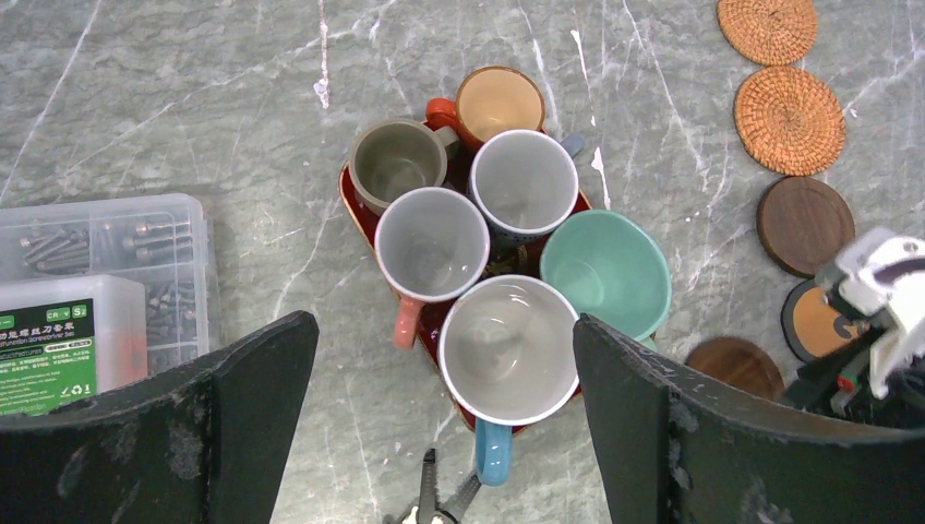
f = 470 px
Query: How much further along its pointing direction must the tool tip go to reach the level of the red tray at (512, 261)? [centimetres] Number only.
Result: 15.8
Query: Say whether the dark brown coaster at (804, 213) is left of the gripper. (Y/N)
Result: N
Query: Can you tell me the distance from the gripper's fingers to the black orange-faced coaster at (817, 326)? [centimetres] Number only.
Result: 39.6
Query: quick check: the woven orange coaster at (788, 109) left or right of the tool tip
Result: right
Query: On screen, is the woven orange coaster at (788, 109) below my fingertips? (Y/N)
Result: N
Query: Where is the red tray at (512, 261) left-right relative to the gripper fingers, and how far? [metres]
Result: right: 0.045
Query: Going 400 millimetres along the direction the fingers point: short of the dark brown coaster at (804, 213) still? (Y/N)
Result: N
